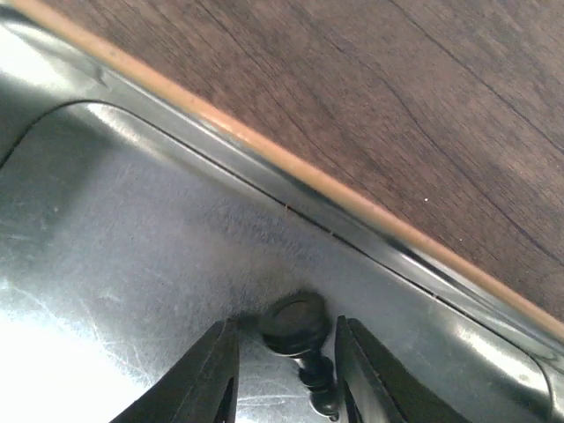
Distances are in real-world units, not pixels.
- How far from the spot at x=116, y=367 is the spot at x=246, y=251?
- Somewhere around 4.8 cm.
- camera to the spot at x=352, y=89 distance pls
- Depth: 10.9 cm.
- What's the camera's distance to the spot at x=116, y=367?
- 9.5 cm or so.
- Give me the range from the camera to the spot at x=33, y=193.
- Looks like 9.3 cm.
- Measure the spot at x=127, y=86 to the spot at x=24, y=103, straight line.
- Just about 2.8 cm.
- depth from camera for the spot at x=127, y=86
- Close to 9.5 cm.
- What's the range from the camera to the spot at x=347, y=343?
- About 8.5 cm.
